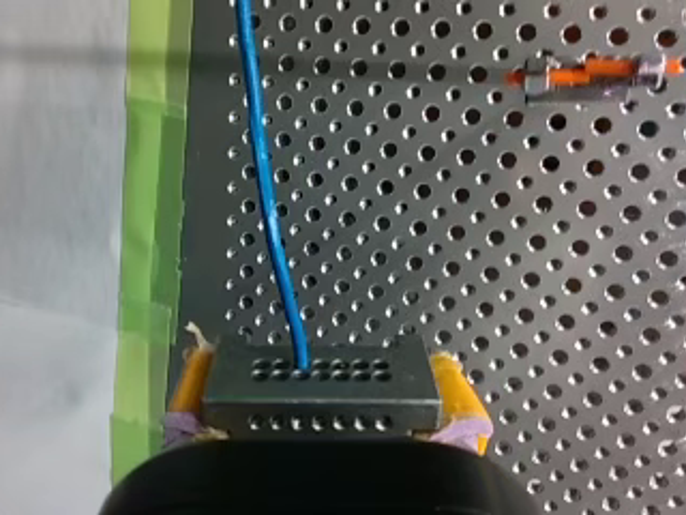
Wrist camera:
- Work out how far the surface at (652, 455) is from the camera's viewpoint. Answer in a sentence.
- That's 34.4 centimetres.
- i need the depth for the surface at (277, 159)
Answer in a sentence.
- The depth is 36.1 centimetres.
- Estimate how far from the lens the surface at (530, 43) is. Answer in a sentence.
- The camera is 31.3 centimetres from the surface at (530, 43).
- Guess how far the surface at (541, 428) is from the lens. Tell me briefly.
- Estimated at 35.8 centimetres.
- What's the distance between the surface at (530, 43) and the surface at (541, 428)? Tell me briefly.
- Estimated: 20.0 centimetres.
